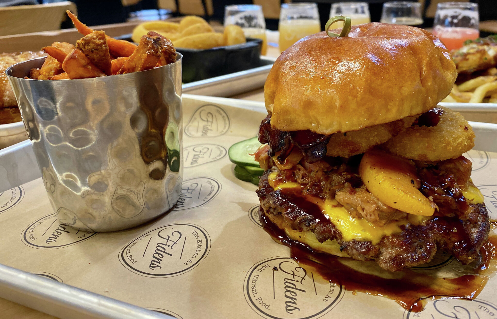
Along the optical axis, the black serving dish at column 217, row 59 is offset behind the metal fry cup at column 106, row 143 by 26.5 centimeters.
From the burger at column 370, row 150 to the black serving dish at column 217, row 59 it is 30.4 centimeters.
The beef patty at column 389, row 247 is at a depth of 24.8 centimeters.
Seen from the camera, of the spot at pixel column 240, row 204 and the fried food piece at column 434, row 138 the further one is the spot at pixel column 240, row 204.
